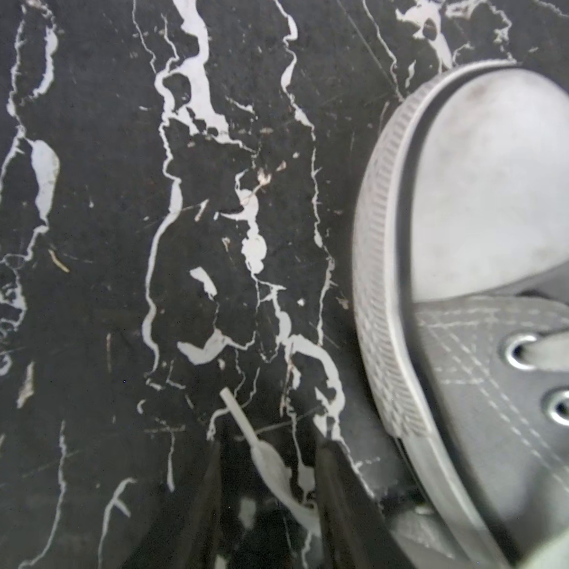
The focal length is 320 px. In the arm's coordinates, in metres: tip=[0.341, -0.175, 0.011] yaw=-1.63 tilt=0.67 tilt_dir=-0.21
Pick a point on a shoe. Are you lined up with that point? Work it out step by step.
Shoe: pixel (546, 336)
Where the gripper would land if lowered vertically: (272, 453)
Offset right in the image ≈ 0.058 m
Offset up in the image ≈ 0.032 m
Image right, in the arm's axes = (cos(yaw), sin(yaw)) = (cos(-1.63), sin(-1.63)) = (-0.059, -0.998)
Image up, in the arm's axes = (-sin(yaw), cos(yaw)) = (0.998, -0.059)
Move = offset right · image right + offset up · image up = 0.058 · (-0.059, -0.998) + 0.032 · (0.998, -0.059) = (0.029, -0.060) m
Target = tip + move = (0.341, -0.175) + (0.029, -0.060) = (0.370, -0.235) m
Length of the move = √(0.029² + (-0.060)²) = 0.067 m
Lined up (within 0.02 m)? 0.067 ≥ 0.02, so no
